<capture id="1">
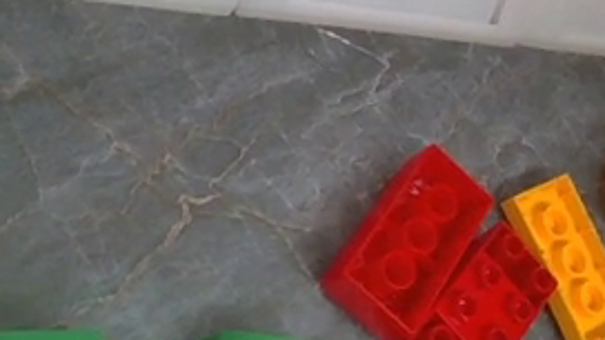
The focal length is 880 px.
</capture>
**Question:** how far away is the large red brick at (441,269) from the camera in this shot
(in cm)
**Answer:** ~29.9 centimeters

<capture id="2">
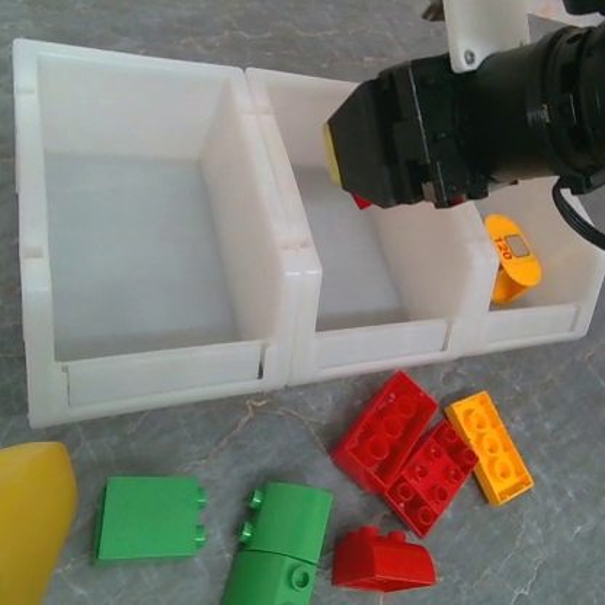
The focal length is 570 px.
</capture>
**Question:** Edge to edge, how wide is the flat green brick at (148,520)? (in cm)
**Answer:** ~4.1 centimeters

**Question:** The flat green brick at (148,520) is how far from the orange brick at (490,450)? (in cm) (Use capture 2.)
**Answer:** ~21.2 centimeters

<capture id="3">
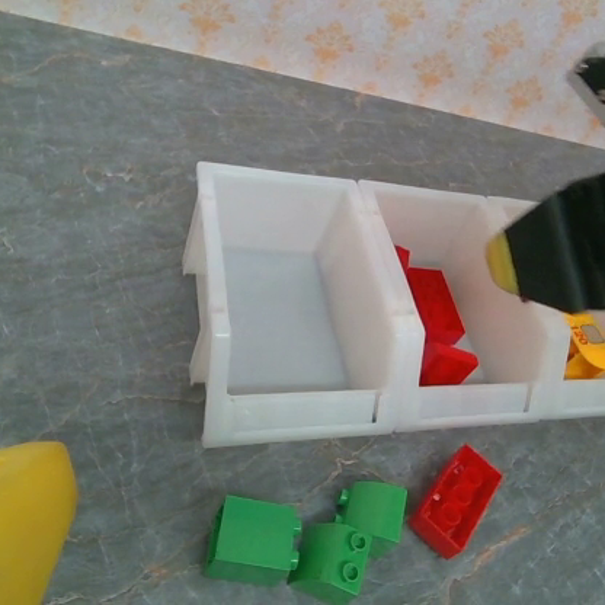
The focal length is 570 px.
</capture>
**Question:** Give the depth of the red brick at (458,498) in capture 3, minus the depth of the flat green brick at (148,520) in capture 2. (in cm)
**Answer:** 11.9 centimeters

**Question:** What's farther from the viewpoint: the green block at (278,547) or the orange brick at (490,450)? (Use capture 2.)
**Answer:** the orange brick

